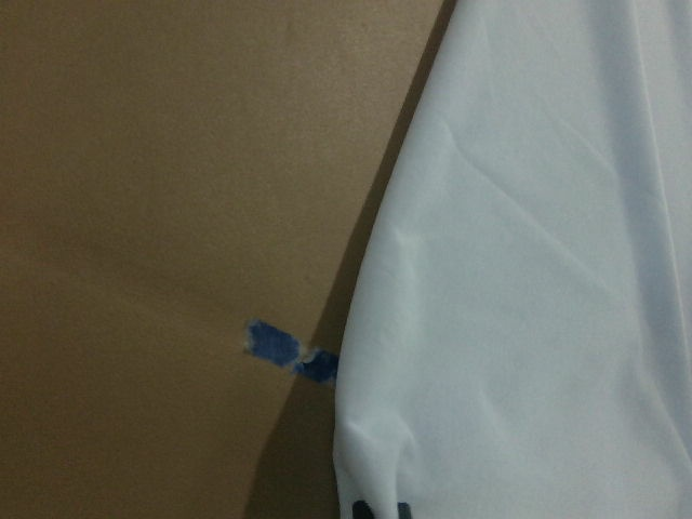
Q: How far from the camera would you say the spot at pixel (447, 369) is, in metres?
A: 0.189
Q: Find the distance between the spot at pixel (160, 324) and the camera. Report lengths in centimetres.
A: 13.2
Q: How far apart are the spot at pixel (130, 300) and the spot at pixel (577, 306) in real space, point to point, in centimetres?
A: 20.1
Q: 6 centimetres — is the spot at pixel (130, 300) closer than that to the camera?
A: No
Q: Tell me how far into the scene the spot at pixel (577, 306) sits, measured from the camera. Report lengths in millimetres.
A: 241
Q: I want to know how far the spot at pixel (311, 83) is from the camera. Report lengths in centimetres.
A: 16.0
